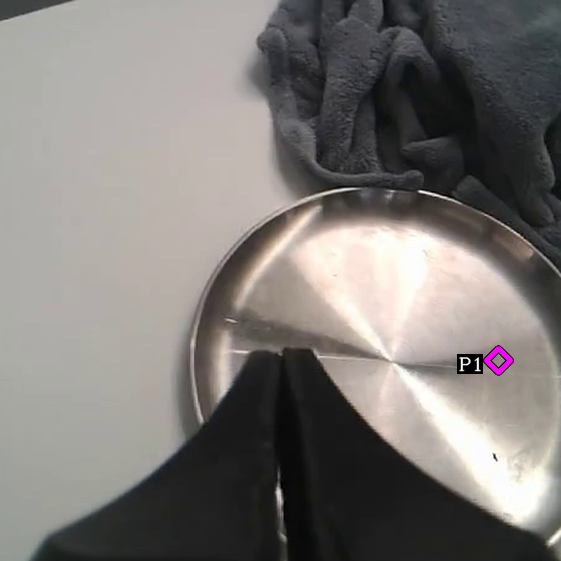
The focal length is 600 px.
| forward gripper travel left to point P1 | 24.2 centimeters |
